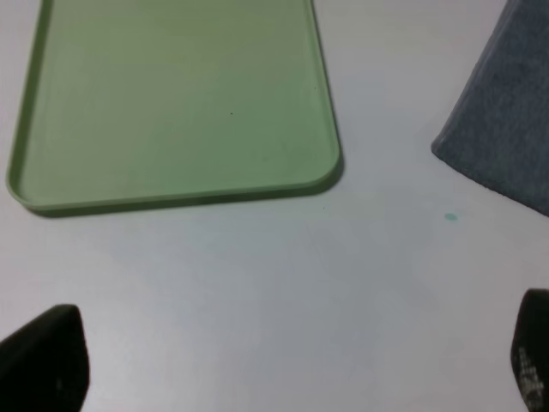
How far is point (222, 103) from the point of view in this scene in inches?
16.73

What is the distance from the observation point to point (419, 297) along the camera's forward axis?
34.7 centimetres

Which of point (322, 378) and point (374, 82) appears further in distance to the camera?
point (374, 82)

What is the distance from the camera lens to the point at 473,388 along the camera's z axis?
319 mm

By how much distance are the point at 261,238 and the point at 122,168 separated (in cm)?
12.0

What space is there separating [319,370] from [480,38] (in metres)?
0.322

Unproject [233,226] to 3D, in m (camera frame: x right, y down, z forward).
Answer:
(-0.029, 0.016, 0.375)

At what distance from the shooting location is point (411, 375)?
1.059 ft

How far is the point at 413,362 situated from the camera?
0.326 meters

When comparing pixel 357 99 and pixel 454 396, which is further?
pixel 357 99

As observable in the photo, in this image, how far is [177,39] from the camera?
1.509 feet

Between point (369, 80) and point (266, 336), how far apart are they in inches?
9.12

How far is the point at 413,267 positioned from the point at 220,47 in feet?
0.815

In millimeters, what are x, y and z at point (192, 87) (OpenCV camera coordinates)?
(-67, -96, 433)

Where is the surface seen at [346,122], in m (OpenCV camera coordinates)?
(0.058, -0.065, 0.418)

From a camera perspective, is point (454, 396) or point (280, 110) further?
point (280, 110)

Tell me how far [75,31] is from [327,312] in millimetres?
332

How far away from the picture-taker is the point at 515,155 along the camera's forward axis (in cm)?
36.7

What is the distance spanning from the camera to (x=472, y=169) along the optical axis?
385 mm

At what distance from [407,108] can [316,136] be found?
0.080 m

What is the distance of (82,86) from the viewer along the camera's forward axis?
43.5 centimetres
